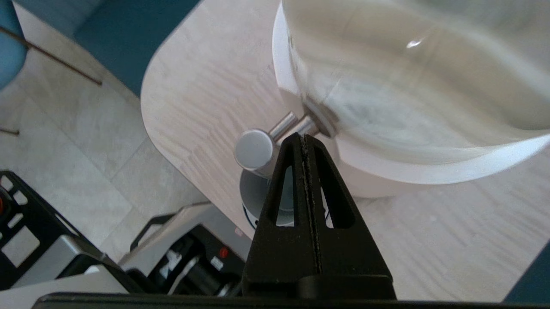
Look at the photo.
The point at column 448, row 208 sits 37.8 centimeters from the camera.
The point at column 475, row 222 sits 37.0 centimeters from the camera.
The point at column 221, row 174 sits 43.8 centimeters from the camera.
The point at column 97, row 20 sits 89.1 centimeters from the camera.
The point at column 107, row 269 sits 49.8 centimeters from the camera.
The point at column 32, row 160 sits 145.7 centimeters from the camera.
